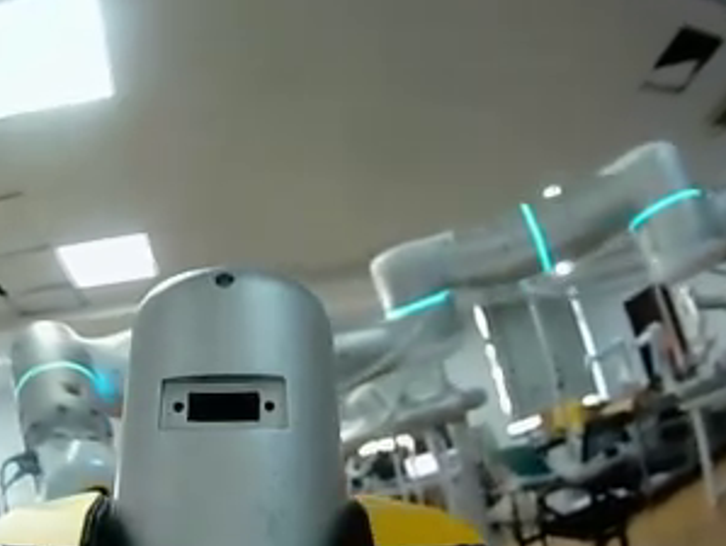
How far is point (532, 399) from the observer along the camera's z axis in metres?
4.84

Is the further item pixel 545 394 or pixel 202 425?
pixel 545 394

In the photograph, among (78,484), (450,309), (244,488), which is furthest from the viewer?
(450,309)

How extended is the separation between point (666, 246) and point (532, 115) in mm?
2707

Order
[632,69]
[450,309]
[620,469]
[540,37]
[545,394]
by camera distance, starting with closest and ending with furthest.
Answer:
[450,309] → [620,469] → [540,37] → [632,69] → [545,394]

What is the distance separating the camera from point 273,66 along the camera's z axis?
2122 mm

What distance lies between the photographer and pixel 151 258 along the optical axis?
3.27 meters

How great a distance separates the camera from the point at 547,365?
4849 millimetres

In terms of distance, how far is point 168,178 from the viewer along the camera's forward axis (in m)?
2.57

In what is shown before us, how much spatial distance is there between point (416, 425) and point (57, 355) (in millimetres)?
1762

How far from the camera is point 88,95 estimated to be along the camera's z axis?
179.8 centimetres

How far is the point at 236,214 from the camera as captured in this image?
313.3 cm

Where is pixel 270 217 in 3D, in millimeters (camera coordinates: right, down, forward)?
(-591, -362, 3281)

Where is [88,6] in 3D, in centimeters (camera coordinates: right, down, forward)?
(-89.6, -95.2, 142.6)

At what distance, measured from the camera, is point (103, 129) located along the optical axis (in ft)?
6.81

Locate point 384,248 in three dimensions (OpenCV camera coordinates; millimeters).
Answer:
(183, -197, 4232)

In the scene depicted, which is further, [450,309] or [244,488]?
[450,309]

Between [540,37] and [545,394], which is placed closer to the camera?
[540,37]

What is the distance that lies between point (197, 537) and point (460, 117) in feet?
9.89

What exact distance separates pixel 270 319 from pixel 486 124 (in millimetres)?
3150

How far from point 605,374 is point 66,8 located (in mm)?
5400

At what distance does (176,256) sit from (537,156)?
267.2 cm

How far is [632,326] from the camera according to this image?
17.487ft
